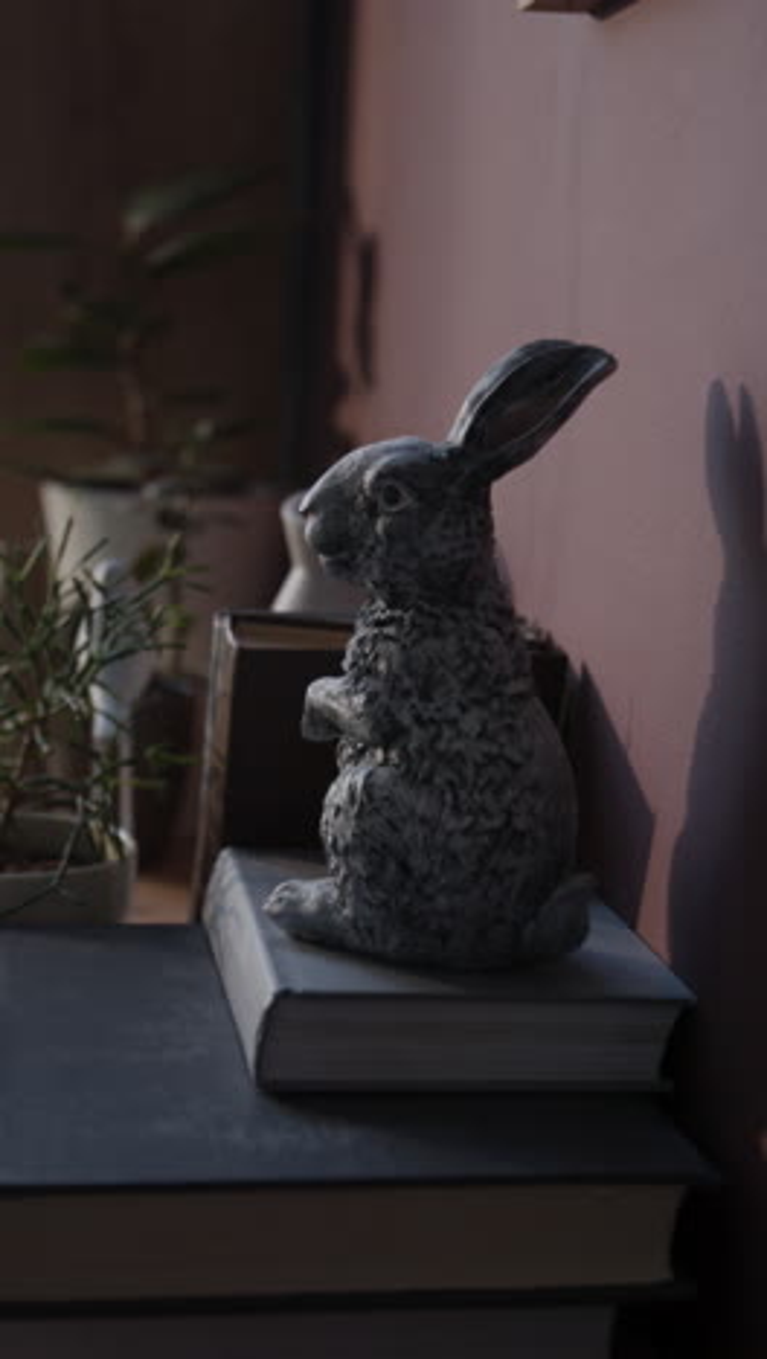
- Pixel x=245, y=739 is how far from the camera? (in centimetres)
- It's roughly 116.7 cm from the lens.
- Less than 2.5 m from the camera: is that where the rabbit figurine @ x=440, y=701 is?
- yes
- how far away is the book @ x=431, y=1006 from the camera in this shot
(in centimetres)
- 98.9 cm from the camera.
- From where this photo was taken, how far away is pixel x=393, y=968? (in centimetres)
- Pixel x=393, y=968 sits about 101.7 cm away.
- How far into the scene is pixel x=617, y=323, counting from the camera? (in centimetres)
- Somewhere near 113.2 cm.
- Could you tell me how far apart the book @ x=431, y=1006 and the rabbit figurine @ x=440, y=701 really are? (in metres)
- Roughly 0.107 m.
